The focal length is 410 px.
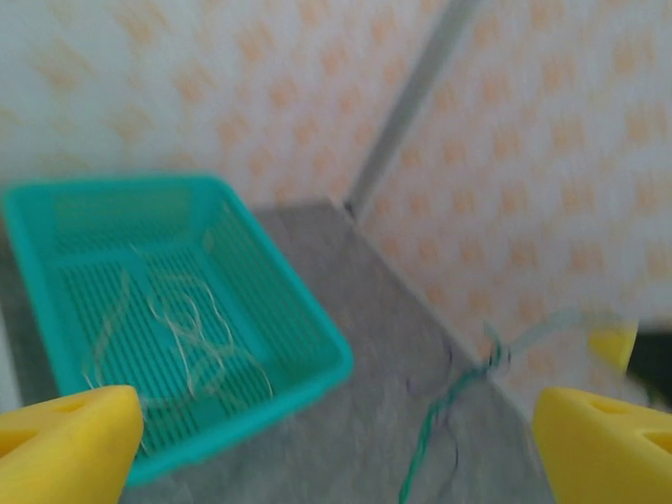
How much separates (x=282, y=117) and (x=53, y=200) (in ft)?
1.111

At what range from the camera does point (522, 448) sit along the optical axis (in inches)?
23.28

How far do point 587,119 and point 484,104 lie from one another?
0.162m

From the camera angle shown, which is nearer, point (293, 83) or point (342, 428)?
point (342, 428)

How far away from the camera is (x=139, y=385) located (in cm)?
43.7

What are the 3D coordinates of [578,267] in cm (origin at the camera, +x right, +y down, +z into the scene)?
(38.0, 2.2, 63.0)

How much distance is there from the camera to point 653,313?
1.891ft

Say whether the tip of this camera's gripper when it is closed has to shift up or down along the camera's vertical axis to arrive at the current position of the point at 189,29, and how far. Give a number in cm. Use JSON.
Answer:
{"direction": "up", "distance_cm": 29.1}

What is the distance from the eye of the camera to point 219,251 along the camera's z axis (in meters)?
0.586

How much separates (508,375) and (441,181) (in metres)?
0.375

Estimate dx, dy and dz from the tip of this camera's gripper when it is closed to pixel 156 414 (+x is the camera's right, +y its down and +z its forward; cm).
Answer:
(-18.0, 13.1, 32.8)

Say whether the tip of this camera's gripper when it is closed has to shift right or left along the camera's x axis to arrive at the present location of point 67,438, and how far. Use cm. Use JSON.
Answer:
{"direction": "left", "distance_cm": 4.7}

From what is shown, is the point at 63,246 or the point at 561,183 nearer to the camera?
the point at 63,246

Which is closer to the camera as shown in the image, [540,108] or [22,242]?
[22,242]

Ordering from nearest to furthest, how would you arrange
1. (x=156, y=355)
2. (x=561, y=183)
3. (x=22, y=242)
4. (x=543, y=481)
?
(x=22, y=242)
(x=156, y=355)
(x=543, y=481)
(x=561, y=183)

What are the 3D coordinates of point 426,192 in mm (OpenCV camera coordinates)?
(186, -117, 803)

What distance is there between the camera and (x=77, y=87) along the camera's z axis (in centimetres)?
44.4

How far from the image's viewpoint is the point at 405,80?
0.756 metres

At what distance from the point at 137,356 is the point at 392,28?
0.598 m

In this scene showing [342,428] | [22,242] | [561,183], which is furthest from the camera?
[561,183]

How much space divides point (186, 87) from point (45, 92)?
0.152 m

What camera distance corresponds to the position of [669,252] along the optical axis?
0.547 metres

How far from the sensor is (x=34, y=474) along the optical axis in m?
0.064

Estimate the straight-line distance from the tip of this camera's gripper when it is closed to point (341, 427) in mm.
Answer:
445

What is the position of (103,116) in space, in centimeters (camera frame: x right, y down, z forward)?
(-26.8, -16.1, 48.2)

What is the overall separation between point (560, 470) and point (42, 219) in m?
0.539

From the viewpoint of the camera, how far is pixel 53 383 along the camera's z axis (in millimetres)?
407
